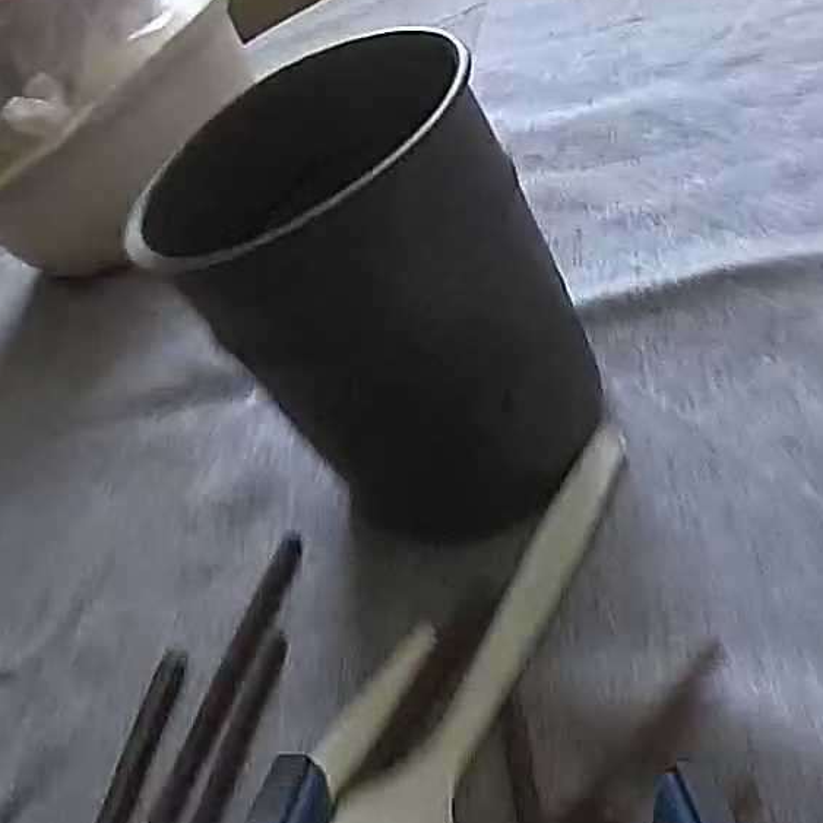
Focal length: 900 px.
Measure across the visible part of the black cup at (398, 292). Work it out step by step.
True span ~ 6.9 cm
Edge pixels: (277, 403), (518, 184)
Span in the image = sqrt((518 - 277)**2 + (403 - 184)**2) = 326 px
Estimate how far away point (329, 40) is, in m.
0.462
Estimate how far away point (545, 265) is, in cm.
20.2
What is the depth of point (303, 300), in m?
0.160
